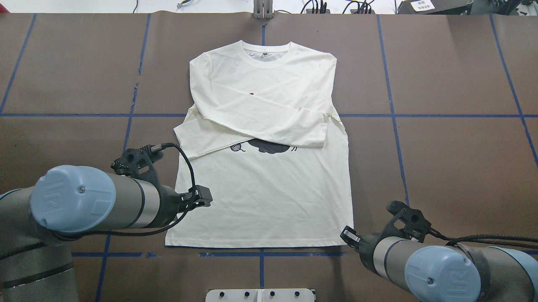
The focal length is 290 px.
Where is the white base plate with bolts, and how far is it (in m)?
(285, 295), 0.710 m
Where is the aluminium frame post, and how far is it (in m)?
(262, 9), 0.989 m
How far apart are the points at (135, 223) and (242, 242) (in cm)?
38.4
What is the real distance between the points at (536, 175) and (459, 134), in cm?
23.2
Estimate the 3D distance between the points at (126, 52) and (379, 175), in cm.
89.9
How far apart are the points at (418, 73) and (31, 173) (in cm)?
120.3
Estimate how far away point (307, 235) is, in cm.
77.2
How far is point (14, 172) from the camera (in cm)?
82.4
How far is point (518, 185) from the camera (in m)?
0.83
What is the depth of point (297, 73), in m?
0.95
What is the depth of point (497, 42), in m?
1.01
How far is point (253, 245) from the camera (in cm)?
76.2
